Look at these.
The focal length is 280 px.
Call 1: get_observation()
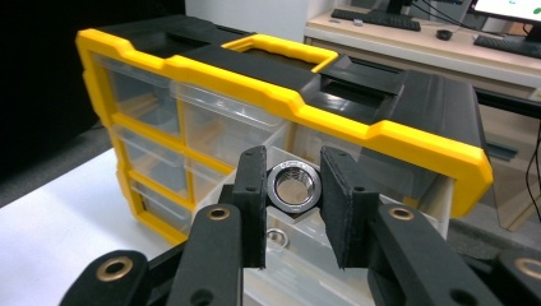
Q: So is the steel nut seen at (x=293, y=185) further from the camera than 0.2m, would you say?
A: No
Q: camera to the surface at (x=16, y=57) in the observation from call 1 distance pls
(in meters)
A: 1.099m
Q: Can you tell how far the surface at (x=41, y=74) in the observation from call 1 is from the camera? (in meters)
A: 1.201m
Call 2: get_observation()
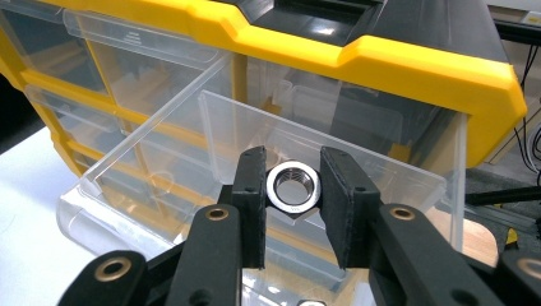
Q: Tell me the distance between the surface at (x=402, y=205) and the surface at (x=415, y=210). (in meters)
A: 0.004m
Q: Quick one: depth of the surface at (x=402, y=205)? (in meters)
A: 0.074m
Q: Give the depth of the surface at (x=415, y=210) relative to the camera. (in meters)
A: 0.071m
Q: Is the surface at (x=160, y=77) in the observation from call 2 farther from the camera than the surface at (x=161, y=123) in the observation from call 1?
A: No
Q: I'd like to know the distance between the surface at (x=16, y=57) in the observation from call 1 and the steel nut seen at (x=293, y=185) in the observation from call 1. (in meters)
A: 1.476m
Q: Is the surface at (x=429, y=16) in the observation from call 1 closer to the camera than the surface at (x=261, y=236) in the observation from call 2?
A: No
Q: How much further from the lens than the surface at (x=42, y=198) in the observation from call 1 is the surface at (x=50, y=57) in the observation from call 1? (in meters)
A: 0.697m
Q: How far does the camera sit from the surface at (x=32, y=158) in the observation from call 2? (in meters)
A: 0.471m
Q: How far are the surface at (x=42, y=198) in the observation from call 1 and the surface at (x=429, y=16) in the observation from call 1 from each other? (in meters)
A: 1.904m
